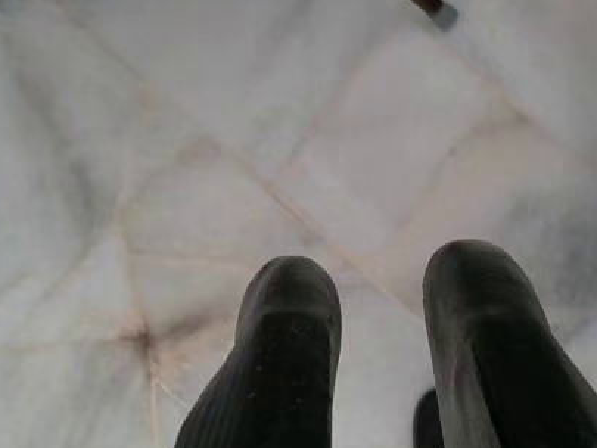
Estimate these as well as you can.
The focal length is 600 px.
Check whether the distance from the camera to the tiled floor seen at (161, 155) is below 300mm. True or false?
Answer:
false
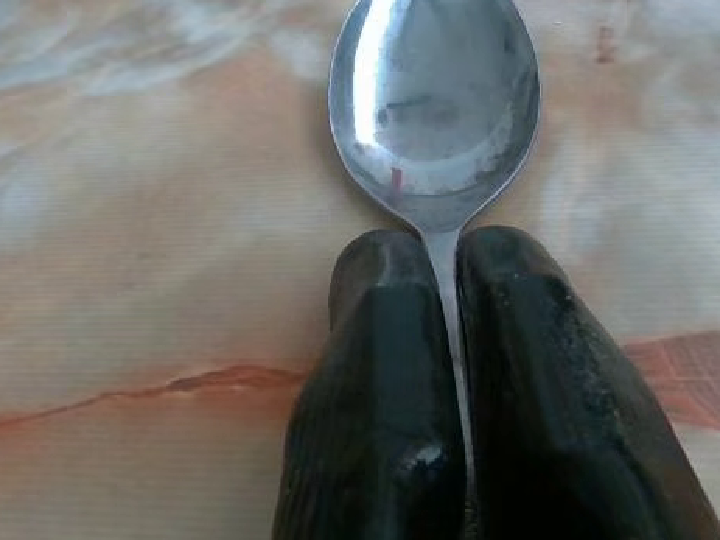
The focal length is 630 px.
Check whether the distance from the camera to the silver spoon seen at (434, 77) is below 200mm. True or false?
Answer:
true
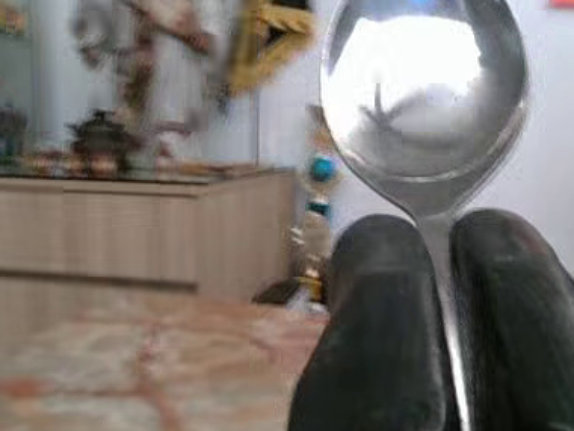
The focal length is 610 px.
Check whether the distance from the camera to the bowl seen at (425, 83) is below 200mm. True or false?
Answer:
true
